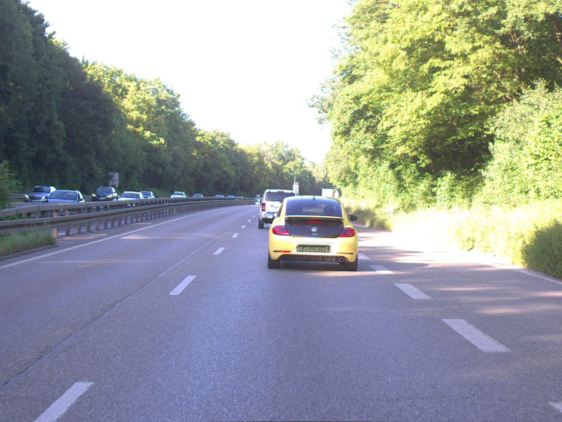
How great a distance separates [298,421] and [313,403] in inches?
26.1

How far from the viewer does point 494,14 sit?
46018mm

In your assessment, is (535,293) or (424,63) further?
(424,63)

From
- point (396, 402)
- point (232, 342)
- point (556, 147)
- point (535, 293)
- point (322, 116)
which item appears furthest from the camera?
point (322, 116)

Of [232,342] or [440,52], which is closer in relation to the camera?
[232,342]

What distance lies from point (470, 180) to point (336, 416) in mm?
54696

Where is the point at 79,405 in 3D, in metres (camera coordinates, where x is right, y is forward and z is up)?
(-1.42, 8.53, -1.37)

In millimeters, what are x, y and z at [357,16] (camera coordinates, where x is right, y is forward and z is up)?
(4863, 76248, 12225)

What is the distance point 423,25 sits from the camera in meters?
53.1

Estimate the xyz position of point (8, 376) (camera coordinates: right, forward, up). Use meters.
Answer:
(-2.19, 9.71, -1.32)

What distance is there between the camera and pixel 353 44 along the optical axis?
74029mm

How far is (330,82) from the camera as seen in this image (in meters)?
75.4

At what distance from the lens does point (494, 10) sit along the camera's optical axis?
4609 cm

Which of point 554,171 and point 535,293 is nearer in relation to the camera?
point 535,293

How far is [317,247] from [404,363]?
11.6m

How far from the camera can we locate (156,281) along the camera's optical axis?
64.3ft

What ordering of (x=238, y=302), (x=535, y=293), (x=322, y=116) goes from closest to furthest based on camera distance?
(x=238, y=302), (x=535, y=293), (x=322, y=116)

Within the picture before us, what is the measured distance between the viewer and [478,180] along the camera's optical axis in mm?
59716

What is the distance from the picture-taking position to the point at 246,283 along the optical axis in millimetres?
19343

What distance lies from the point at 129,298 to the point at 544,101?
35381 mm

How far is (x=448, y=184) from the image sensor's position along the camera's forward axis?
214ft

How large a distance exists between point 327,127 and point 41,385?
66.7 metres

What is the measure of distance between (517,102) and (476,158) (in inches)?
694
